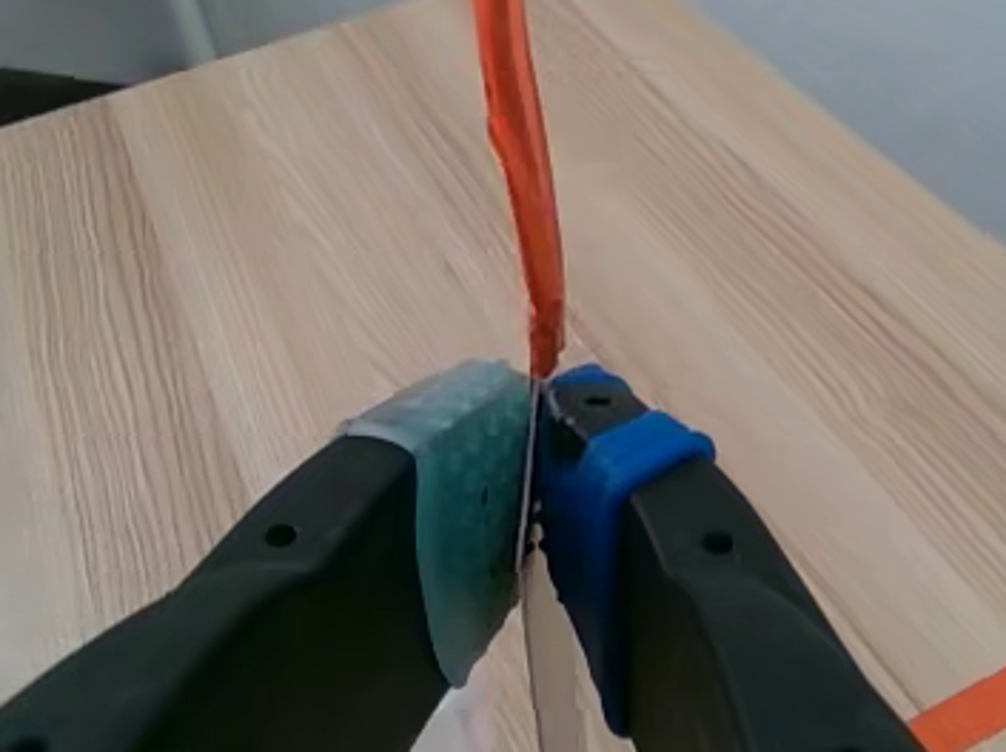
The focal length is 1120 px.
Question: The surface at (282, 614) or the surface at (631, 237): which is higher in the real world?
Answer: the surface at (282, 614)

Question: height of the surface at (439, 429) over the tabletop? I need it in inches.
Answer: 12 in

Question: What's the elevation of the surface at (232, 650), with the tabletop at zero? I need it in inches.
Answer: 13 in

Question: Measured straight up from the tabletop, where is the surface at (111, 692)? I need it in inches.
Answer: 13 in

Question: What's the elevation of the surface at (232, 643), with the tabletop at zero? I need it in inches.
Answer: 13 in

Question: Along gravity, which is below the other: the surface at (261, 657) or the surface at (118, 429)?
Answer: the surface at (118, 429)

